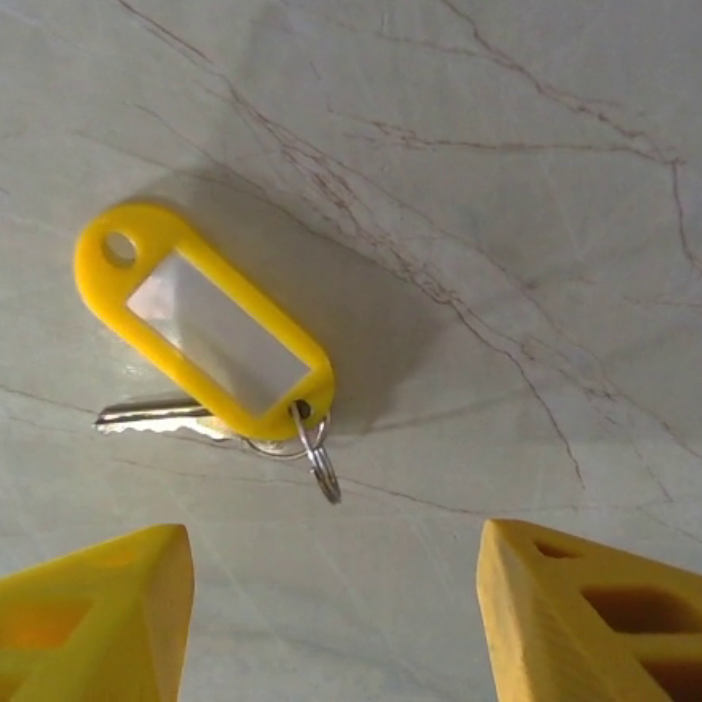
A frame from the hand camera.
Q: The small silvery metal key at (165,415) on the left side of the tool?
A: yes
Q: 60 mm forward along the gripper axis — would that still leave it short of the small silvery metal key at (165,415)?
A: no
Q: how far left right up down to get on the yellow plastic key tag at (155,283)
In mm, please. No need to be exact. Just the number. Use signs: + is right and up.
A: (-29, 33)
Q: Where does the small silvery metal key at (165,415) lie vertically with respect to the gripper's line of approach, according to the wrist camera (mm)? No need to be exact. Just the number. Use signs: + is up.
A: 8
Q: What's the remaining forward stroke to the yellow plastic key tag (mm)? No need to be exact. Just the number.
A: 26
